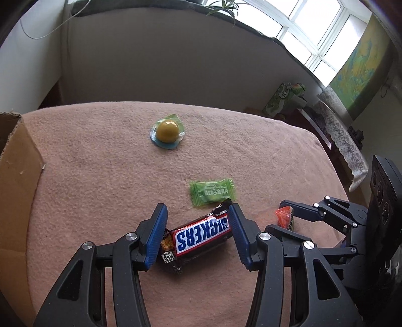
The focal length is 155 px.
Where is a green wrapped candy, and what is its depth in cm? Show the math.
Pixel: (212, 193)
Endpoints: (211, 181), (213, 202)
Size in pixels = sqrt((213 - 211)^2 + (202 - 181)^2) = 21 px
True size ≈ 2.2 cm
Depth = focal length * true size / size in pixels = 155 * 2.2 / 21 = 16.2 cm
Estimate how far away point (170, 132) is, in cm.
16.1
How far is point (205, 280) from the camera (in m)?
0.105
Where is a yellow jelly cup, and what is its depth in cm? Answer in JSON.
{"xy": [167, 131], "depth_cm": 16.0}
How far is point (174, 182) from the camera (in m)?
0.147
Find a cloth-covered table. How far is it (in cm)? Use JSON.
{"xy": [101, 176], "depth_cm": 12.2}
